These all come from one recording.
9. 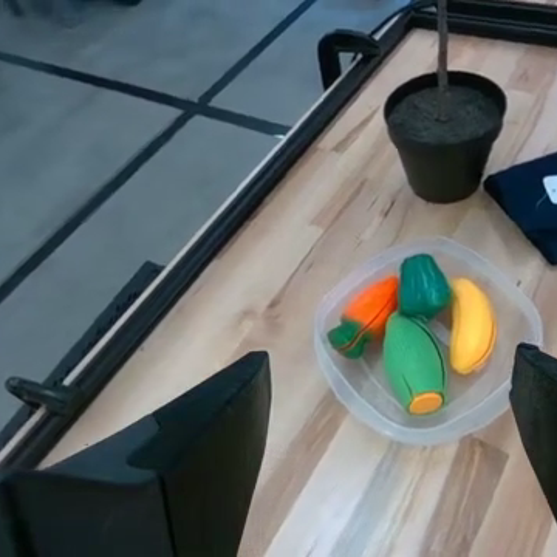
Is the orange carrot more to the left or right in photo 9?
right
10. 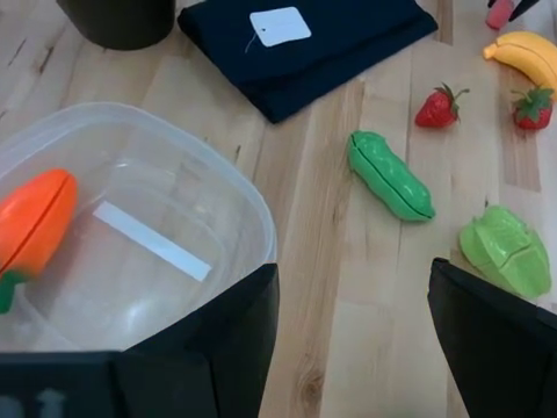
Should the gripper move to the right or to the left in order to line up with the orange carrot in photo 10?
left
